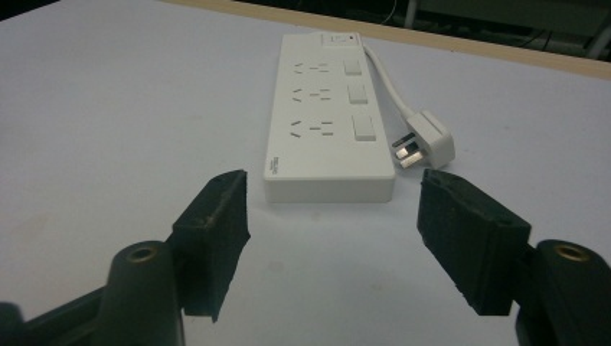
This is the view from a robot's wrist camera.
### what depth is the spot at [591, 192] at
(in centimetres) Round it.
Maybe 21 centimetres.

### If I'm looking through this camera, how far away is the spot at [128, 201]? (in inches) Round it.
Its depth is about 9 inches.

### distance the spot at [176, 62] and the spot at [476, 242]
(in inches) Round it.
It's about 15 inches.

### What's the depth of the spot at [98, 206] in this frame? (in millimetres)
Looks like 220 millimetres.

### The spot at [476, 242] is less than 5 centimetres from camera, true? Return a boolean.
False

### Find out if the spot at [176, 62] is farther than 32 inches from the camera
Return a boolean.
False

